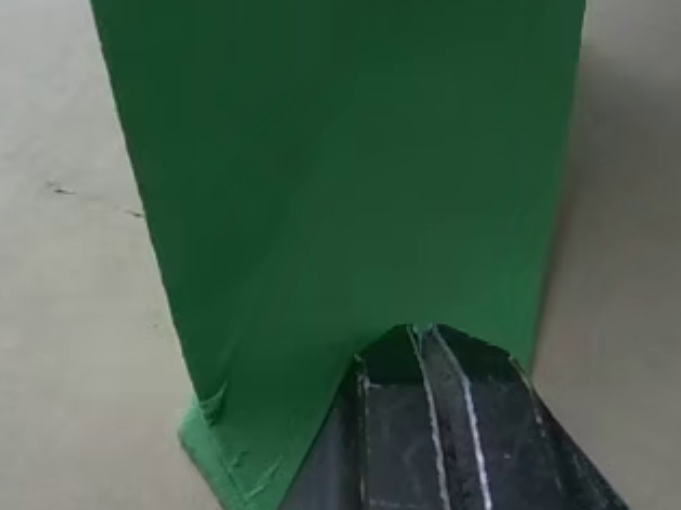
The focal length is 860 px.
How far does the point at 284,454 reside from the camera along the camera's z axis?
0.094 metres

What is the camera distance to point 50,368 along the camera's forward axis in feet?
0.326

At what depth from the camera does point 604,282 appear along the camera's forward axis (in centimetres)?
11.8

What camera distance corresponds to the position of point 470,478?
2.55 inches

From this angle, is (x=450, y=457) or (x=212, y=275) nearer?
(x=450, y=457)

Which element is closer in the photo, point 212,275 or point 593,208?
point 212,275

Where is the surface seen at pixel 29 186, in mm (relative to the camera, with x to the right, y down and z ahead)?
(-42, -9, 116)

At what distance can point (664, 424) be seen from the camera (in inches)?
4.12

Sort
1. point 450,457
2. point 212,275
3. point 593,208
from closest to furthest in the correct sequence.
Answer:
point 450,457, point 212,275, point 593,208

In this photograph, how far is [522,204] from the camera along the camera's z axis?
0.119m

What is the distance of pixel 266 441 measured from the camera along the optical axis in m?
0.094

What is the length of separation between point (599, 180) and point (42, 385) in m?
0.084

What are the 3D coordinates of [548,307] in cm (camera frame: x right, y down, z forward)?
(2.7, 0.7, 11.1)

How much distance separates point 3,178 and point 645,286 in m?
0.090

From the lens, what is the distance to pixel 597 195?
12.7 cm

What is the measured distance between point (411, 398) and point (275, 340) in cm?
2.7

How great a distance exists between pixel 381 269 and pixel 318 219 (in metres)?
0.010

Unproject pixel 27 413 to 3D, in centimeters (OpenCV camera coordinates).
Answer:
(-3.6, 1.8, 9.6)

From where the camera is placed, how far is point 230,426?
0.309 feet

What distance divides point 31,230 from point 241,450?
0.042 m

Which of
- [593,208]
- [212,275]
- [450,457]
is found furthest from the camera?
[593,208]

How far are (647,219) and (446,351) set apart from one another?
6.0 cm
